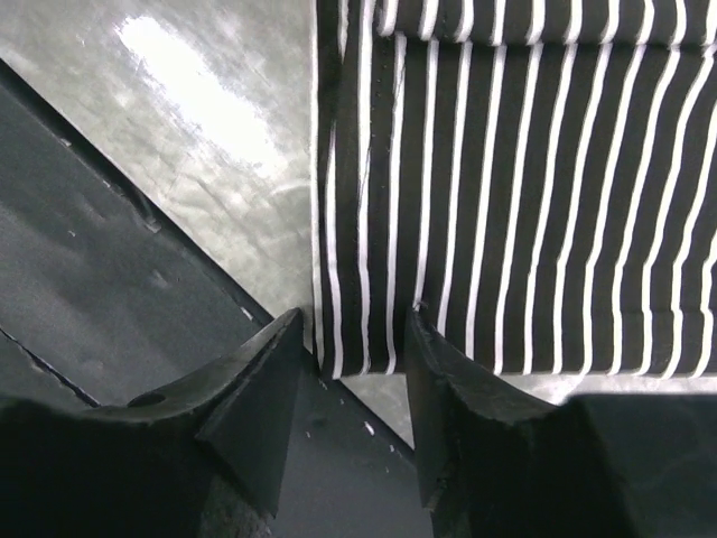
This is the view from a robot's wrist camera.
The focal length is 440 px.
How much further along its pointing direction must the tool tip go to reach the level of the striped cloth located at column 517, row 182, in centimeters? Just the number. 3
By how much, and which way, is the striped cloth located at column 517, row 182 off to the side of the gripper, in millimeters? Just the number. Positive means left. -51
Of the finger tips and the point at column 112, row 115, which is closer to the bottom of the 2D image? the finger tips
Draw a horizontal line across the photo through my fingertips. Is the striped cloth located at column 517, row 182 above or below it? above
